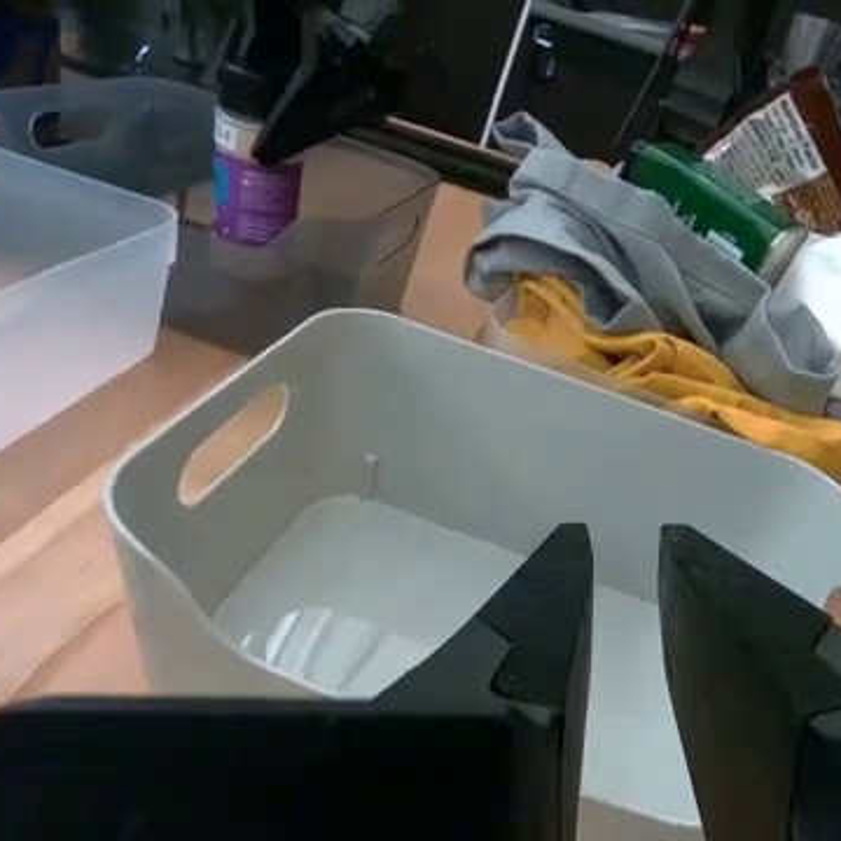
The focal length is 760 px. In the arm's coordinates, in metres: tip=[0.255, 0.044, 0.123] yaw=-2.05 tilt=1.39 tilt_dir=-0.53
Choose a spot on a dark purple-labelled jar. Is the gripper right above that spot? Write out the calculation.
Dark purple-labelled jar: pixel (255, 202)
Where the gripper would land: below the picture
Gap right in the picture ≈ -0.151 m
Gap up in the picture ≈ 0.338 m
Picture right, in the arm's axes = (cos(yaw), sin(yaw)) = (cos(-2.05), sin(-2.05)) = (-0.461, -0.887)
Picture up, in the arm's axes = (-sin(yaw), cos(yaw)) = (0.887, -0.461)
Move = gap right × picture right + gap up × picture up = -0.151 × (-0.461, -0.887) + 0.338 × (0.887, -0.461) = (0.369, -0.022) m
New position = tip + move = (0.255, 0.044) + (0.369, -0.022) = (0.624, 0.022) m
Distance to move = √(0.369² + (-0.022)²) = 0.370 m
Lined up (within 0.02 m)? 0.370 ≥ 0.02, so no
